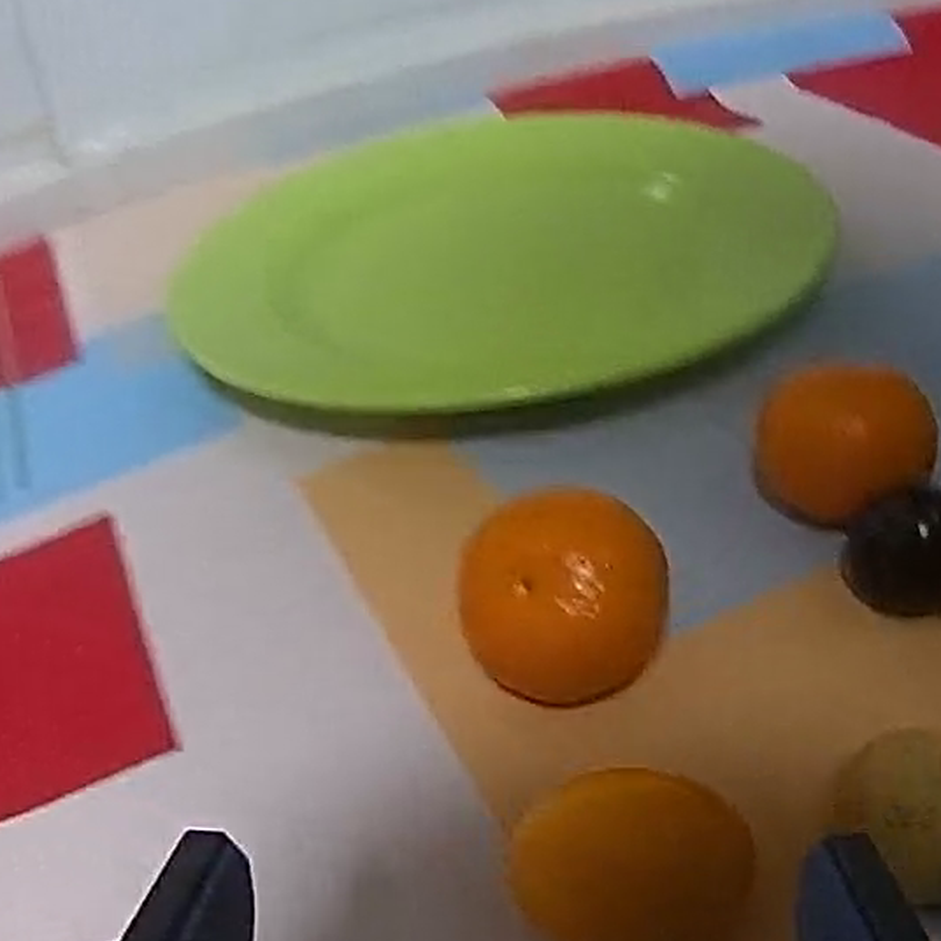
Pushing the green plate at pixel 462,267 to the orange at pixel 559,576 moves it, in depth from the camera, closer
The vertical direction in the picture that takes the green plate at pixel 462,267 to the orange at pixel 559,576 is down.
